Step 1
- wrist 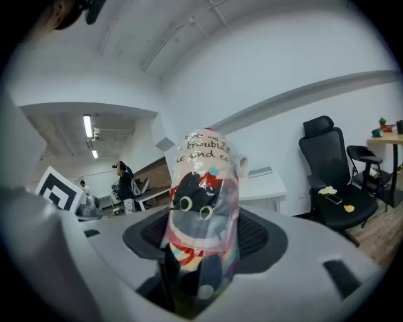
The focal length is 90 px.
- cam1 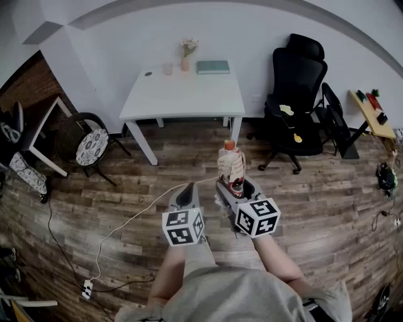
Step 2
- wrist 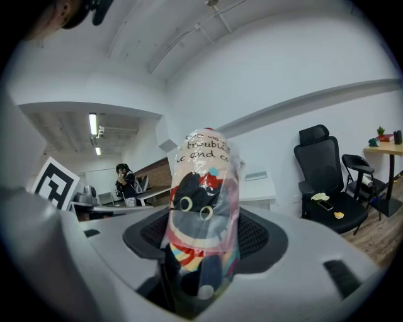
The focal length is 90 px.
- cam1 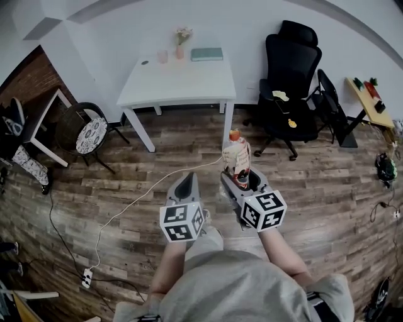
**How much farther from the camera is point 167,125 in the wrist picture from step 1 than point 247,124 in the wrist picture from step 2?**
40 centimeters

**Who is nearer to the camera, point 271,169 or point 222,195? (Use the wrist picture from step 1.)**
Point 222,195

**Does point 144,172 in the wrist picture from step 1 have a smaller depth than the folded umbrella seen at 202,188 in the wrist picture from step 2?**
Nope

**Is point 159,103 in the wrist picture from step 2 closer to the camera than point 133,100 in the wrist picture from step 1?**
Nope

